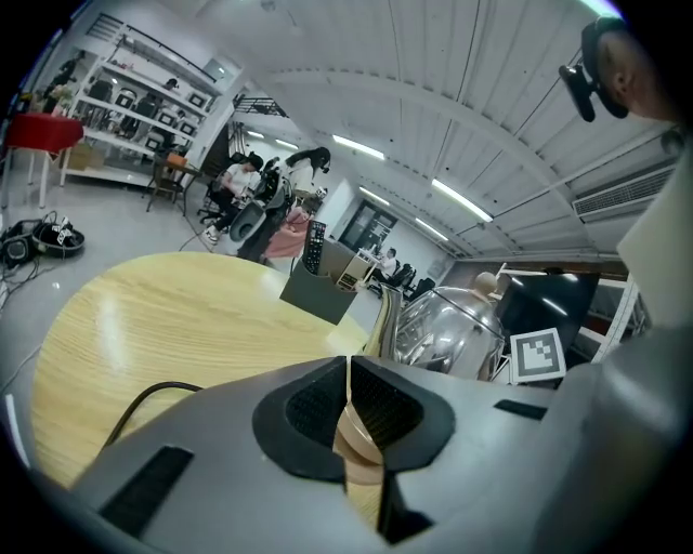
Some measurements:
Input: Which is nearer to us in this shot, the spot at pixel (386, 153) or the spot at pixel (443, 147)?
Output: spot at pixel (443, 147)
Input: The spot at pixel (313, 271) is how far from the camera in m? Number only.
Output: 0.39
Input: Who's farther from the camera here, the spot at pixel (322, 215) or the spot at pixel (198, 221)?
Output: spot at pixel (322, 215)
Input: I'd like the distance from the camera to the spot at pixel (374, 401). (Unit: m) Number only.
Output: 0.07
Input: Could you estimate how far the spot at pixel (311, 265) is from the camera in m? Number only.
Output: 0.38
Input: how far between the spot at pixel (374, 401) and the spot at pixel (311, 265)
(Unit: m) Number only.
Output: 0.33
